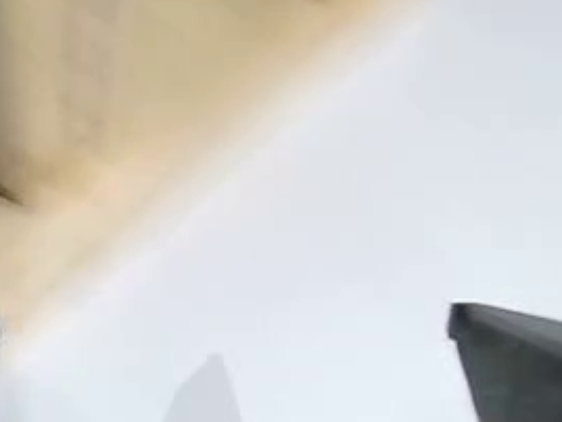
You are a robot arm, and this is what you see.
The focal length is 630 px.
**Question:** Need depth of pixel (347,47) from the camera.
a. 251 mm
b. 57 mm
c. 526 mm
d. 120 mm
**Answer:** a

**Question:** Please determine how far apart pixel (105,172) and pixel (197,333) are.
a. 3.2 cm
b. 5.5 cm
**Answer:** b

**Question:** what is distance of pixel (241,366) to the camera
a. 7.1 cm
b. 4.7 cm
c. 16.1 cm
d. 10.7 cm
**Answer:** c

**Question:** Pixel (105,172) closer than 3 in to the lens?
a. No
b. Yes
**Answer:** a

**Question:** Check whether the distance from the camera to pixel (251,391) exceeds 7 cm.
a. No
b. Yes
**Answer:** b

